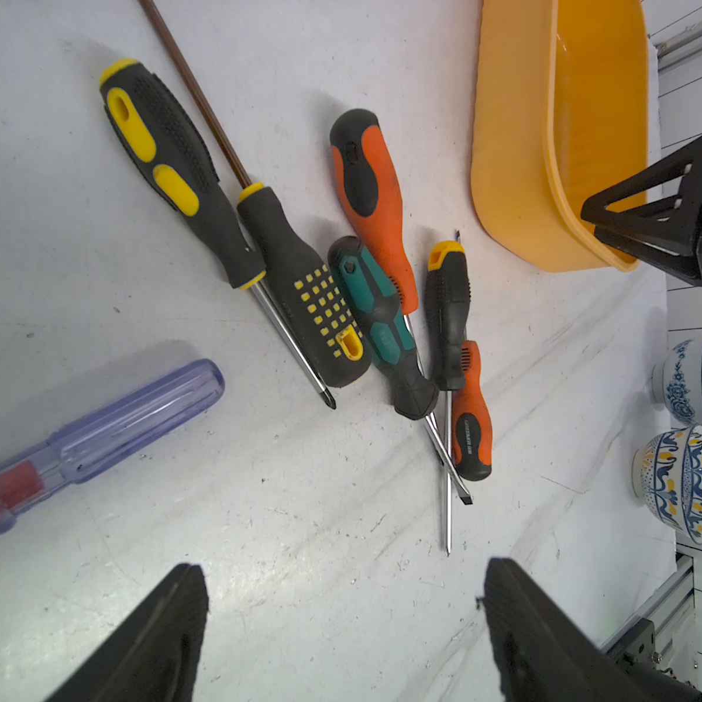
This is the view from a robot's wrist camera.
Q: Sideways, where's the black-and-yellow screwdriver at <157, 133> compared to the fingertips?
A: Left by 60 millimeters
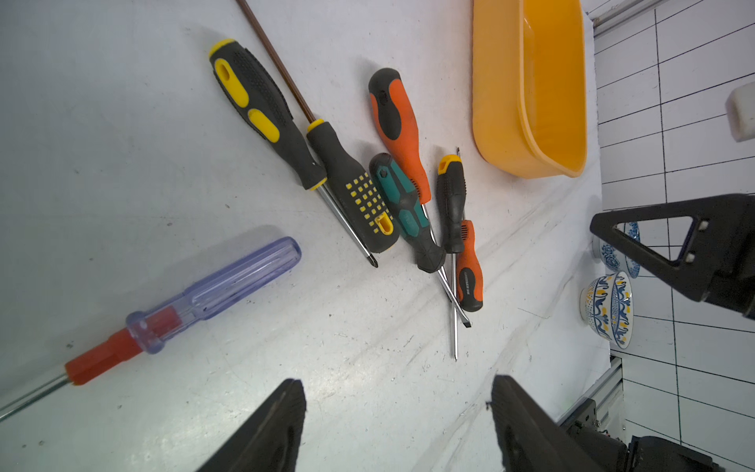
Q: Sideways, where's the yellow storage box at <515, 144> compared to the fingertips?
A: Right by 129 millimeters
